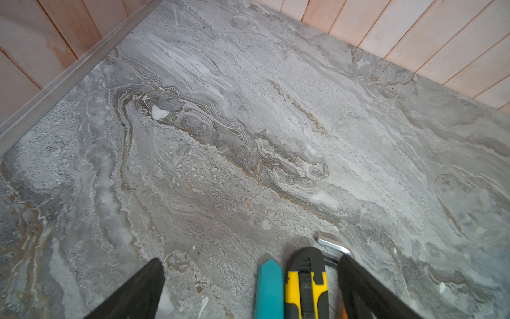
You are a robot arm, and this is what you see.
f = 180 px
Operator: What is the full left/right, up/down, forward/back move of the jaws toward the yellow utility knife seen at column 305, row 284? Use a full sentence.
Robot: I can touch the yellow utility knife seen at column 305, row 284 with my fingertips by moving 2.1 in right, 3.2 in down and 1.6 in forward.
